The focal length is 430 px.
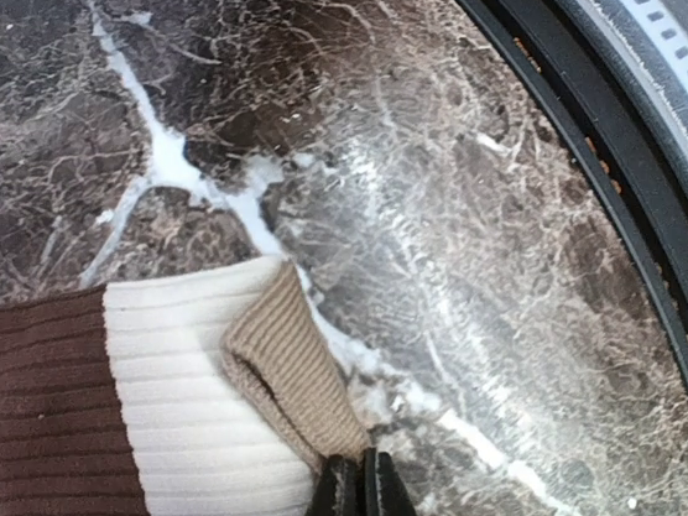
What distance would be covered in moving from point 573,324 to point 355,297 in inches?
2.64

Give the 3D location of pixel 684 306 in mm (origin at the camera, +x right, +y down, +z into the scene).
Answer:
(127, 19, 122)

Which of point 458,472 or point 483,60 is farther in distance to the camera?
point 483,60

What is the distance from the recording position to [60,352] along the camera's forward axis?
9.7 cm

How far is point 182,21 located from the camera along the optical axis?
4.62 inches

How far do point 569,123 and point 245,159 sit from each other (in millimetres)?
107

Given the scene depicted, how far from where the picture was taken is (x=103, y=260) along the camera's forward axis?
0.336 ft

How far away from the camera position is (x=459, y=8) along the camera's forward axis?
0.131m

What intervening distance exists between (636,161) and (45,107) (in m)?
0.206

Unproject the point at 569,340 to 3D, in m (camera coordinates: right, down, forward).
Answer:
(0.067, 0.025, 0.113)

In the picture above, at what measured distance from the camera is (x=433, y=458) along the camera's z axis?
10.3cm

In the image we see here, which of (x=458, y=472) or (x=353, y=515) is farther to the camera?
(x=458, y=472)

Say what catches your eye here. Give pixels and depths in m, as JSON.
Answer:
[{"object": "cream sock", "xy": [176, 368], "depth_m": 0.100}, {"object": "marble table", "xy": [460, 193], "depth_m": 0.117}]

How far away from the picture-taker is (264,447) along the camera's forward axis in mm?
97

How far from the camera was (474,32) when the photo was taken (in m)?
0.129

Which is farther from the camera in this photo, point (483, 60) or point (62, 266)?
point (483, 60)

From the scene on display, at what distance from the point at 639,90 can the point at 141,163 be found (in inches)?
7.22

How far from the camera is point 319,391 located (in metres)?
0.099
